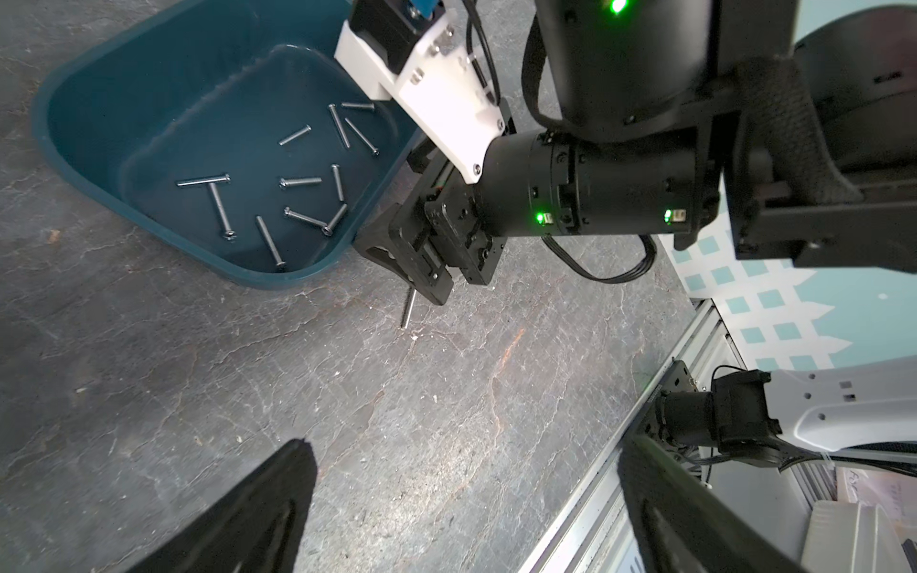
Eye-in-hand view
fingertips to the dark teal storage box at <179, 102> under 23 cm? no
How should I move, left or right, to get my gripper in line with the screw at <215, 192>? left
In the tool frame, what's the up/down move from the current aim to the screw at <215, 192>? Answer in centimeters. 3 cm up
